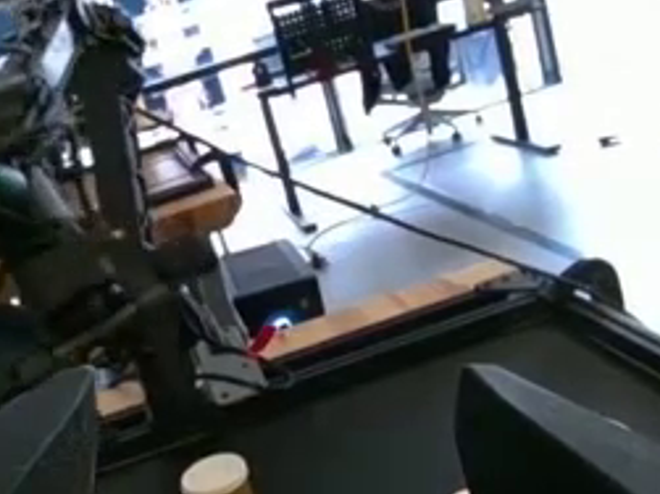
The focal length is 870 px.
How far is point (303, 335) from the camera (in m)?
0.886
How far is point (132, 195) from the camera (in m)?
0.760
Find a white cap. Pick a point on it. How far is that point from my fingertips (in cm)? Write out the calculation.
Where the fingertips would meet: at (299, 421), depth ≈ 10.9 cm
White cap: at (216, 474), depth ≈ 58.5 cm
Forward = object depth - fingertip depth = 58.5 - 10.9 = 47.6 cm
Right of the fingertips ≈ -0.9 cm
Down from the fingertips ≈ 11.6 cm
Straight-line distance = √(forward² + right² + down²) = √(47.6² + (-0.9)² + 11.6²) = 49.0 cm
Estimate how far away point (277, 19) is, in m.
3.475
